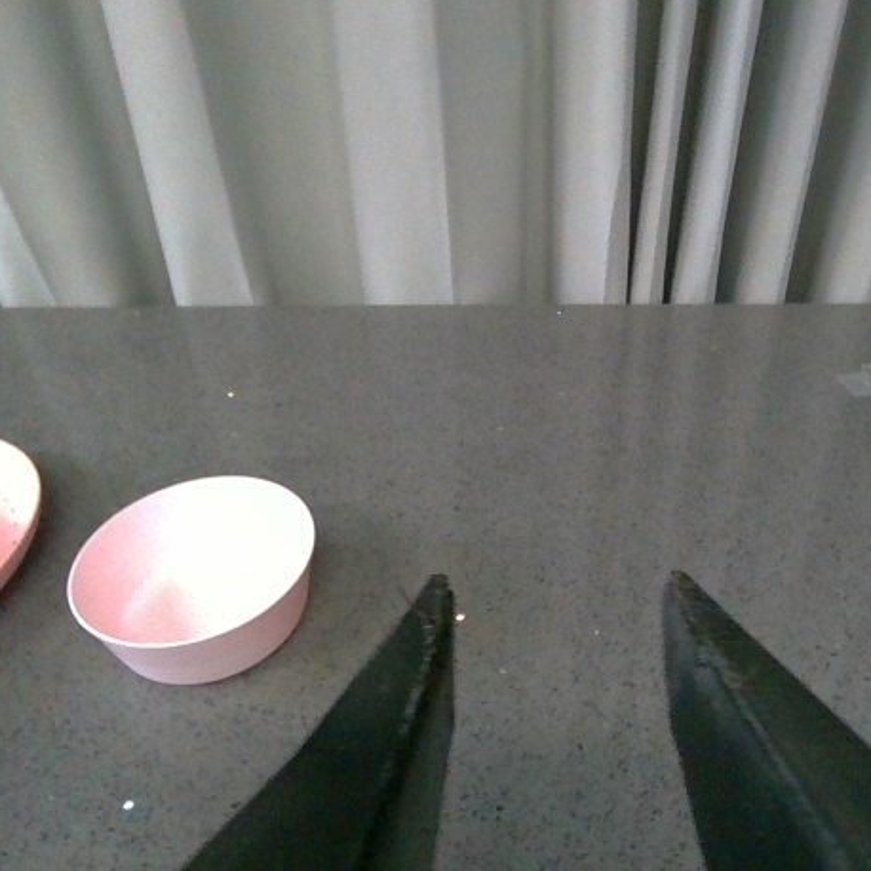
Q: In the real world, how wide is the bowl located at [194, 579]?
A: 4.6 in
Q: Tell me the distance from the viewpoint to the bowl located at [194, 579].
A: 16.4 in
